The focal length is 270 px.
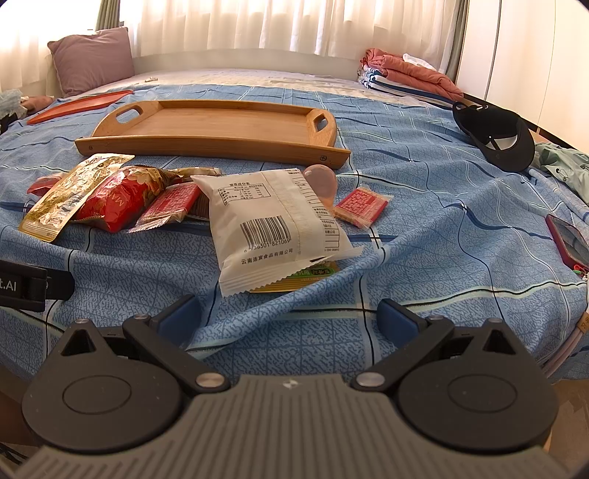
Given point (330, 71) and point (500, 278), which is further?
point (330, 71)

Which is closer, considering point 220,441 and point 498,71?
point 220,441

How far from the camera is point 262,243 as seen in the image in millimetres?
152

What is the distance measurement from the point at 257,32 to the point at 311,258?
1.764 metres

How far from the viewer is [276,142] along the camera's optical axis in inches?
11.99

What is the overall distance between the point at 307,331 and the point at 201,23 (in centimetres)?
190.6

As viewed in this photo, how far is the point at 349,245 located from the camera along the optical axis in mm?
179

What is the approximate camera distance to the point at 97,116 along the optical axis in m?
0.472

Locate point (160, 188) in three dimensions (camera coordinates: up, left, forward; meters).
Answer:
(0.038, 0.106, 0.201)

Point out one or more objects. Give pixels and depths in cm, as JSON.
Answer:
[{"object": "white barcoded pack", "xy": [272, 224], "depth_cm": 15.9}]

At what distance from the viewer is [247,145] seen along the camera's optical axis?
307 millimetres

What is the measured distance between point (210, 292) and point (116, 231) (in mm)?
83

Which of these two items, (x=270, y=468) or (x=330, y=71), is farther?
(x=330, y=71)

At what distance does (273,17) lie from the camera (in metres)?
1.292

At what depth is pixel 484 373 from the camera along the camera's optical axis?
0.049 meters

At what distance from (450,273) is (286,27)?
1.758m

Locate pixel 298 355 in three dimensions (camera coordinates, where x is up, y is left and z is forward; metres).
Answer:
(-0.060, -0.003, 0.128)

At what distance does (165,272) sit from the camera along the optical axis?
0.491 ft
